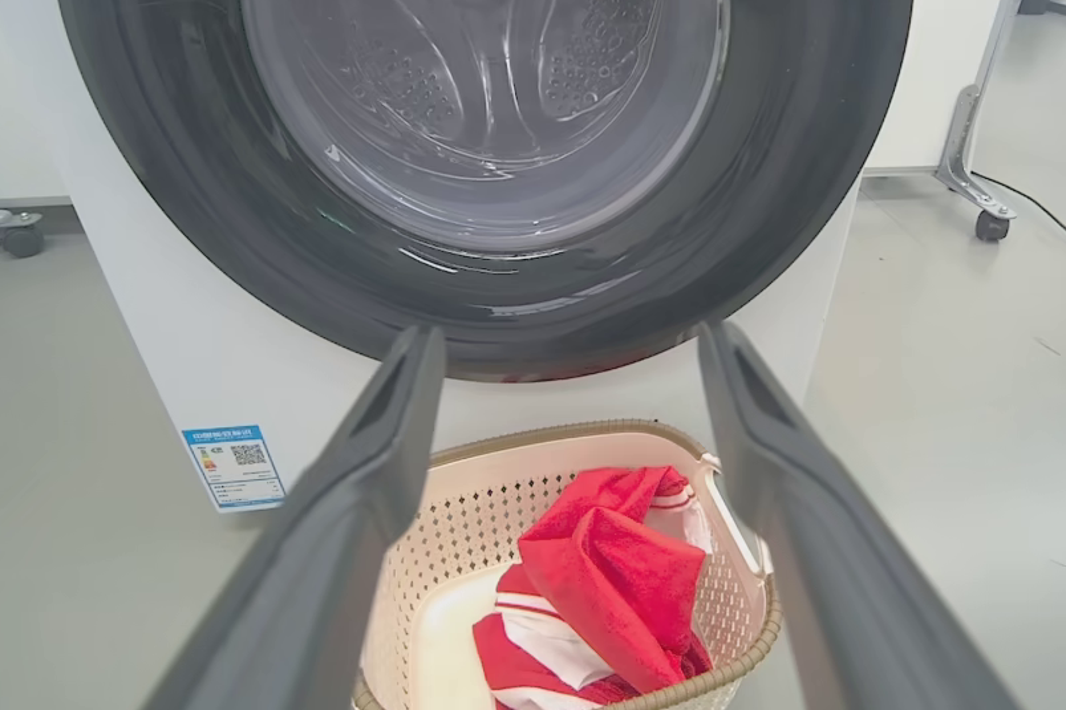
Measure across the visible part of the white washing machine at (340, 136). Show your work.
Actual span ≈ 54.2 cm
Opposite edges: (49, 136), (874, 136)
Span in pixels = 874 − 49 = 825 px
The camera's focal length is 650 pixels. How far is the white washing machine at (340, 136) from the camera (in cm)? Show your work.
Distance from the camera = focal length × actual span ÷ span in pixels = 650 × 54.2 ÷ 825 = 42.7 cm
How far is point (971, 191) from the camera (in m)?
1.206
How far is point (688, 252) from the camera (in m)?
0.474
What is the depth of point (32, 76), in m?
0.409
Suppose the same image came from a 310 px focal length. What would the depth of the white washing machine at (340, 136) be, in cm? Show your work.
Distance from the camera = focal length × actual span ÷ span in pixels = 310 × 54.2 ÷ 825 = 20.4 cm
